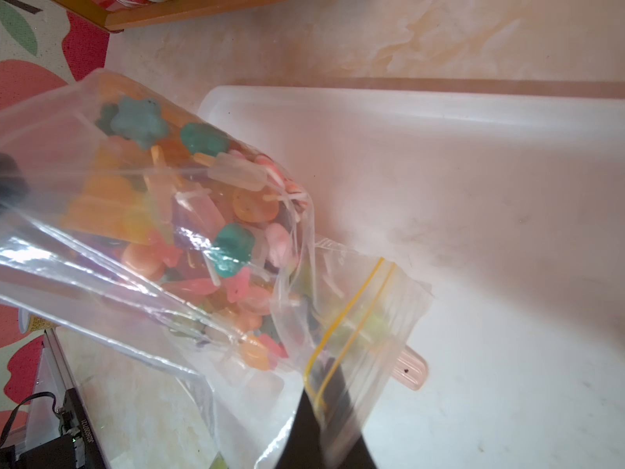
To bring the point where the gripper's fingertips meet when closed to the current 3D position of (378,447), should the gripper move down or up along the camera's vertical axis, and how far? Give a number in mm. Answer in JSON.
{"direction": "down", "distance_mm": 70}

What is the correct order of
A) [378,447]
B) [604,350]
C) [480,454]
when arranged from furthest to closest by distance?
[378,447] > [480,454] > [604,350]

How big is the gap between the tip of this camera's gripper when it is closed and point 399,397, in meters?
0.082

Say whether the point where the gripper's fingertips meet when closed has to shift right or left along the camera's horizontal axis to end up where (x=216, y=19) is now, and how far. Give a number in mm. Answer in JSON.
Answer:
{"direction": "left", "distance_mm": 108}

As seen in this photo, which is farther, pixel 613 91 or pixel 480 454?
pixel 480 454

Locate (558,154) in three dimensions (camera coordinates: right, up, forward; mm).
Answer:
(112, 34, 115)

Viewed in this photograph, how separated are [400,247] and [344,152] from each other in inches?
2.82

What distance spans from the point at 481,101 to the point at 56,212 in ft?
0.597

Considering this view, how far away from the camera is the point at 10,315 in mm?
561

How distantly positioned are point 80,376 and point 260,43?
564 millimetres

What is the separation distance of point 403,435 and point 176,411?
9.95 inches

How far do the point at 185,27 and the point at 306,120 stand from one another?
25.0 centimetres

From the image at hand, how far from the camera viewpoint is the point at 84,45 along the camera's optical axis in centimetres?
48.7

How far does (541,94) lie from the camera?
0.395 ft

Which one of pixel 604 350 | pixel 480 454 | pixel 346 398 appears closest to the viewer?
pixel 346 398

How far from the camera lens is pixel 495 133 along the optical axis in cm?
12.9

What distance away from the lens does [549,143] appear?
0.116 metres

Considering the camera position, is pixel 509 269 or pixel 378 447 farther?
pixel 378 447

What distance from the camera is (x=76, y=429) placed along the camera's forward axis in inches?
16.55

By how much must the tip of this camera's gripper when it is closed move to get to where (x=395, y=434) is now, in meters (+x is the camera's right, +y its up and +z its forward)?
(0.044, -0.059, 0.056)

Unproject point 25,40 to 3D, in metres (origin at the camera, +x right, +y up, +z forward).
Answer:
(-0.468, 0.295, 0.437)

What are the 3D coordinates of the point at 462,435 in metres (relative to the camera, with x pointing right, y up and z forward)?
(0.076, -0.095, 0.133)

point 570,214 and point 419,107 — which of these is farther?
point 419,107

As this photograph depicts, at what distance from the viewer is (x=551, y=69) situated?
0.392 ft

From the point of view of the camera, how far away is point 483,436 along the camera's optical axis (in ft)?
0.418

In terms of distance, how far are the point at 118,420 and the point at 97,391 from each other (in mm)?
81

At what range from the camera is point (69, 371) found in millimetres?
501
